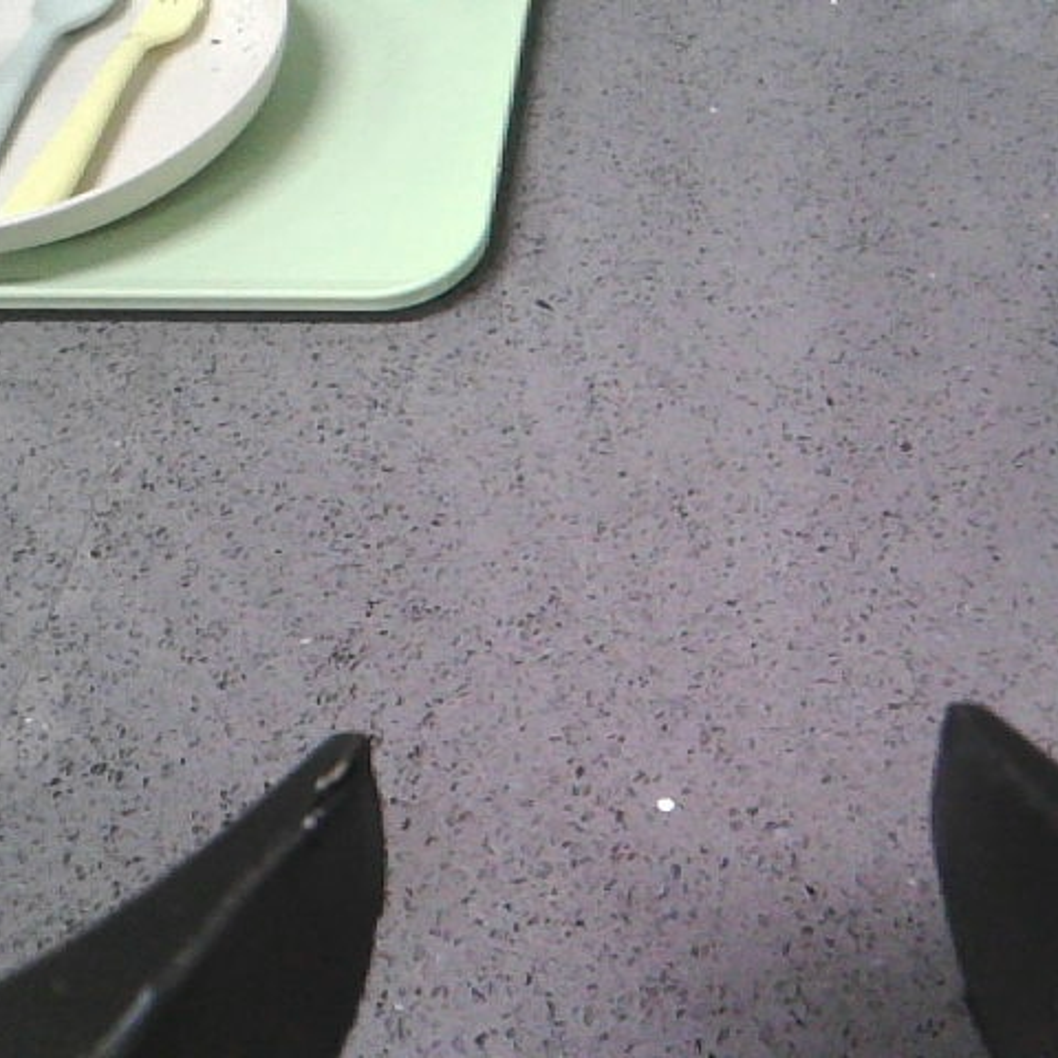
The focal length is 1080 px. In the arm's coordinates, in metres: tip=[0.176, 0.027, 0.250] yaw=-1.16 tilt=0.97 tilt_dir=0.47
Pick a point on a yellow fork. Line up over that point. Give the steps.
Yellow fork: at (100, 100)
Going straight down, the gripper lands at: (732, 1036)
Error right in the picture ≈ -0.220 m
Error up in the picture ≈ 0.322 m
Picture right, in the arm's axes = (cos(yaw), sin(yaw)) = (cos(-1.16), sin(-1.16)) = (0.399, -0.917)
Picture up, in the arm's axes = (-sin(yaw), cos(yaw)) = (0.917, 0.399)
Move = error right × picture right + error up × picture up = -0.220 × (0.399, -0.917) + 0.322 × (0.917, 0.399) = (0.207, 0.330) m
New position = tip + move = (0.176, 0.027) + (0.207, 0.330) = (0.383, 0.357) m
Length of the move = √(0.207² + 0.330²) = 0.390 m
Lined up to begin with (within 0.02 m)? 0.390 ≥ 0.02, so no
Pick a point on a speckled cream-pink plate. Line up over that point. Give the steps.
Speckled cream-pink plate: at (192, 100)
Going straight down, the gripper lands at: (732, 1036)
Error right in the picture ≈ -0.188 m
Error up in the picture ≈ 0.327 m
Picture right, in the arm's axes = (cos(yaw), sin(yaw)) = (cos(-1.16), sin(-1.16)) = (0.399, -0.917)
Picture up, in the arm's axes = (-sin(yaw), cos(yaw)) = (0.917, 0.399)
Move = error right × picture right + error up × picture up = -0.188 × (0.399, -0.917) + 0.327 × (0.917, 0.399) = (0.225, 0.303) m
New position = tip + move = (0.176, 0.027) + (0.225, 0.303) = (0.401, 0.330) m
Length of the move = √(0.225² + 0.303²) = 0.377 m
Lined up to begin with (within 0.02 m)? 0.377 ≥ 0.02, so no
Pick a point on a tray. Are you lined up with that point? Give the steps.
Tray: at (369, 199)
Going straight down, the gripper lands at: (732, 1036)
Error right in the picture ≈ -0.113 m
Error up in the picture ≈ 0.267 m
Picture right, in the arm's axes = (cos(yaw), sin(yaw)) = (cos(-1.16), sin(-1.16)) = (0.399, -0.917)
Picture up, in the arm's axes = (-sin(yaw), cos(yaw)) = (0.917, 0.399)
Move = error right × picture right + error up × picture up = -0.113 × (0.399, -0.917) + 0.267 × (0.917, 0.399) = (0.200, 0.210) m
New position = tip + move = (0.176, 0.027) + (0.200, 0.210) = (0.376, 0.237) m
Length of the move = √(0.200² + 0.210²) = 0.290 m
Lined up (within 0.02 m)? 0.290 ≥ 0.02, so no
